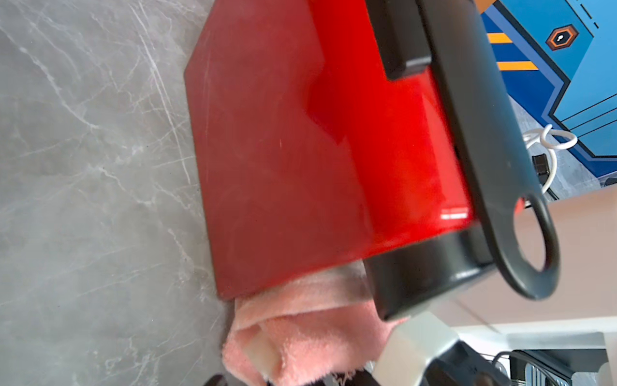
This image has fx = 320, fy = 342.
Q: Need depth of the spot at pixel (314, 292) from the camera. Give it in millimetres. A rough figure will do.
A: ~162 mm
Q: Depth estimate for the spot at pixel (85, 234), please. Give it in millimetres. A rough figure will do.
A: ~223 mm
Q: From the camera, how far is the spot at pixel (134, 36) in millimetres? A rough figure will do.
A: ~281 mm
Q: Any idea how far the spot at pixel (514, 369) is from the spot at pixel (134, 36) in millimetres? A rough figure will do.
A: ~487 mm
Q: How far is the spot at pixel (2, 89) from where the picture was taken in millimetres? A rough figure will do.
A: ~231 mm
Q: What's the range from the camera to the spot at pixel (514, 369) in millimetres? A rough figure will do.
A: ~340 mm
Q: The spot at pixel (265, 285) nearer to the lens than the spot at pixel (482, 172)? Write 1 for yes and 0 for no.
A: 0
